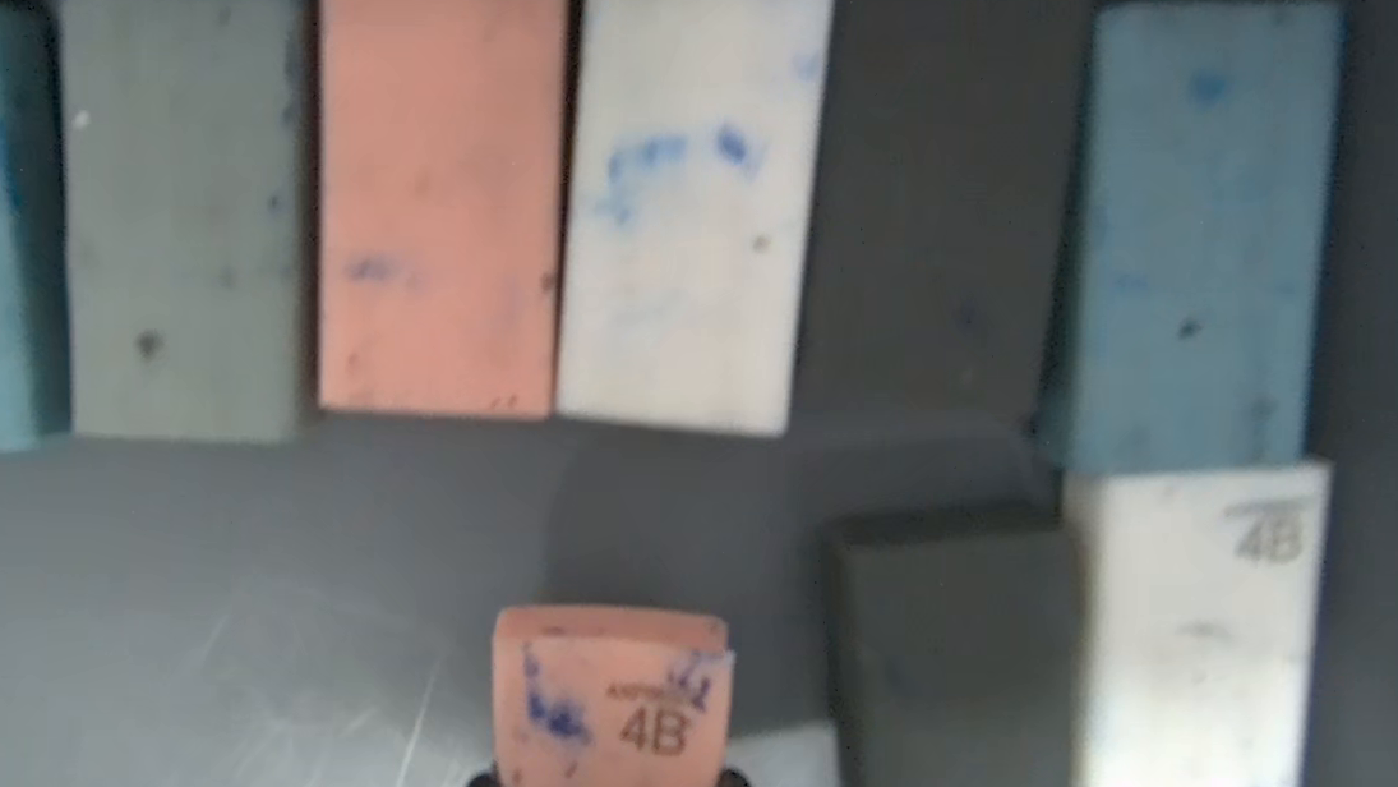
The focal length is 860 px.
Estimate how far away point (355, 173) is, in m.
0.088
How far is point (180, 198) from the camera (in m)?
0.089
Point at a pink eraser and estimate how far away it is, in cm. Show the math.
Position in the image: (443, 27)
Opposite edges: (320, 177), (561, 186)
Span in the image = sqrt((561 - 320)^2 + (186 - 177)^2) = 241 px
Actual span: about 2.5 cm
Distance = focal length * actual span / span in the image = 860 * 2.5 / 241 = 8.9 cm
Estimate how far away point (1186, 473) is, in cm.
9.2
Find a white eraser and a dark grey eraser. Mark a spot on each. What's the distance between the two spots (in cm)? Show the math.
White eraser: at (1200, 544), depth: about 9.3 cm
Dark grey eraser: at (954, 587), depth: about 9.4 cm
Gap in the image plane: about 2.7 cm
Depth gap = 9.4 - 9.3 = 0.1 cm
Total distance = sqrt(gap in the image plane^2 + depth gap^2) = sqrt(2.7^2 + 0.1^2) = 2.7 cm
